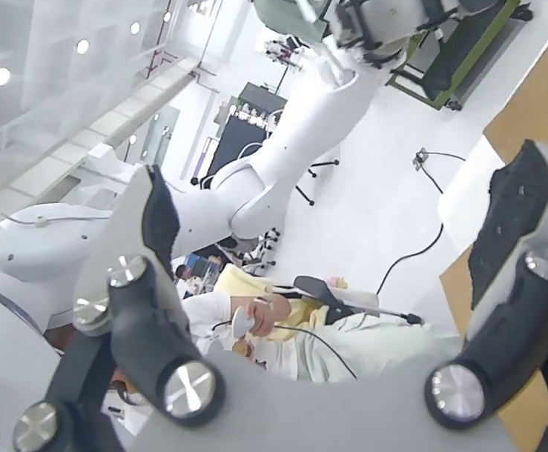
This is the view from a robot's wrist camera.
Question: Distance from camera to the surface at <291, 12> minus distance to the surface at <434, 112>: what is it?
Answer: 0.45 metres

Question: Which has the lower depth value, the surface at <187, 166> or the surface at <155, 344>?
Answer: The surface at <155, 344>

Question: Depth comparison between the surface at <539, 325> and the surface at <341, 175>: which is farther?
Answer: The surface at <341, 175>

